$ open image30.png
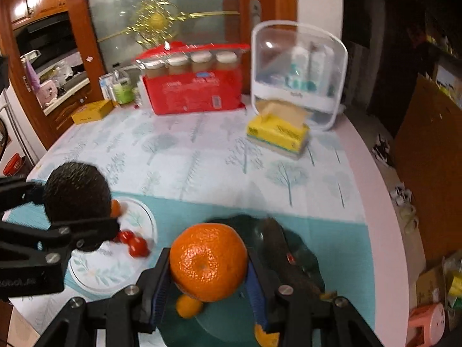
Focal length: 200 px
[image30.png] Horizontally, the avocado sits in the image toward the left.
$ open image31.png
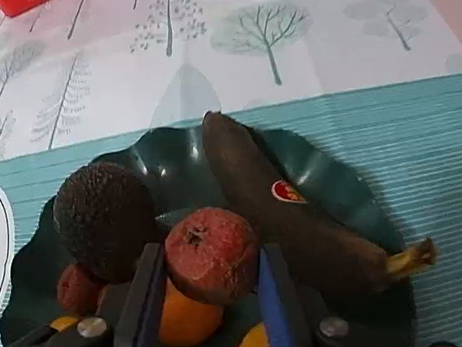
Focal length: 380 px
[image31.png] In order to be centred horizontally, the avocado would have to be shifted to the right.
